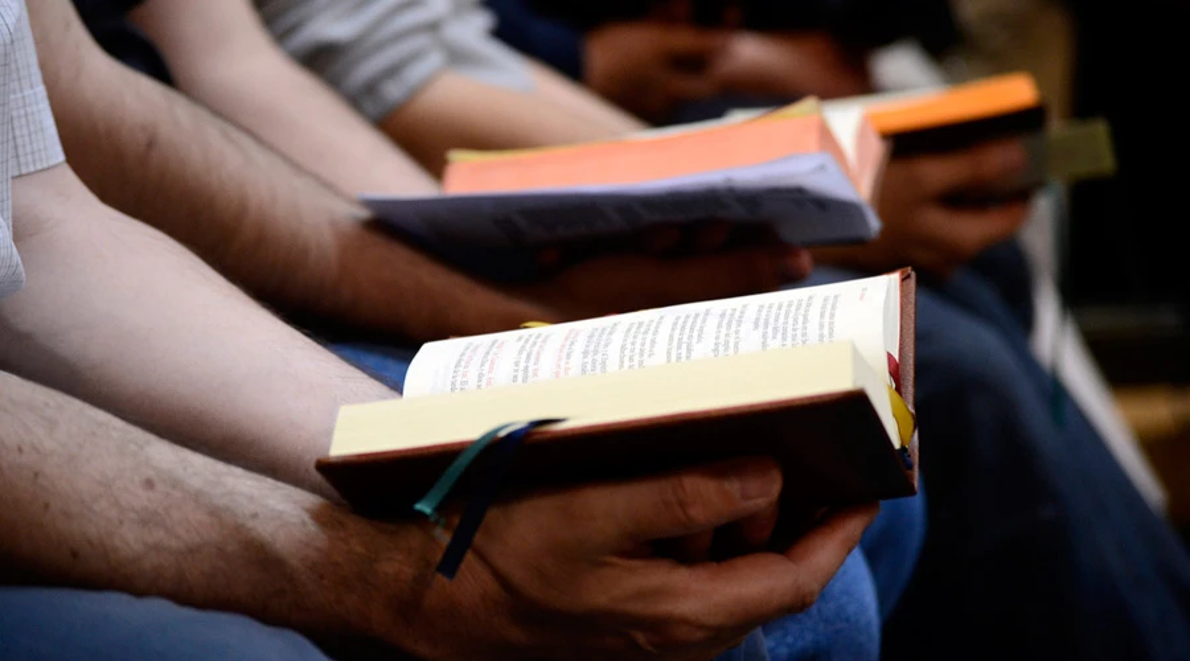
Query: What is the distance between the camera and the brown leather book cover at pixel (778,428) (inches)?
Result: Roughly 24.6in.
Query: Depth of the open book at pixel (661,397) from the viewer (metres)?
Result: 0.623m.
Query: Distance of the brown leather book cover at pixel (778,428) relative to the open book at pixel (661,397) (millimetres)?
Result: Roughly 41mm in a straight line.
